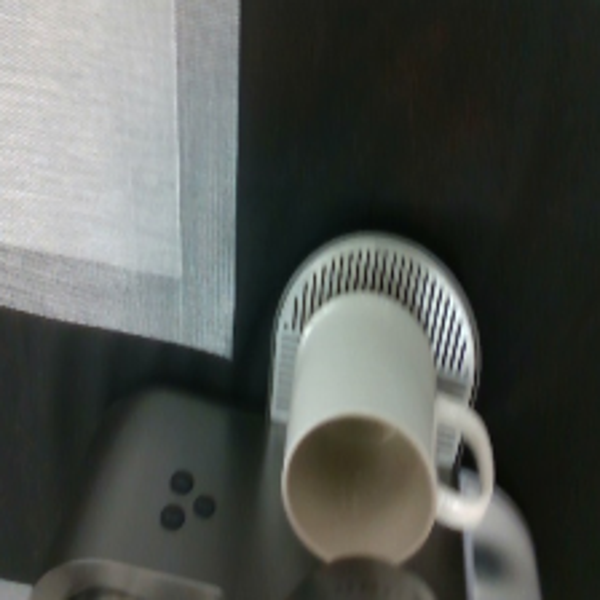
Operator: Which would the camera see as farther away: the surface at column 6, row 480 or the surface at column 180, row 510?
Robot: surface at column 6, row 480
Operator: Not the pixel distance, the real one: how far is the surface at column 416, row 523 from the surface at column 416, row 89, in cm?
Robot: 18
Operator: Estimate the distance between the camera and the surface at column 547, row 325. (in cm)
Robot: 47
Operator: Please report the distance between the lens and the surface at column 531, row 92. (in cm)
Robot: 41
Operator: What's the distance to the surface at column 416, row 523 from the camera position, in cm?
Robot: 42
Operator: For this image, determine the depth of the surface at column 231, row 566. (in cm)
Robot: 43
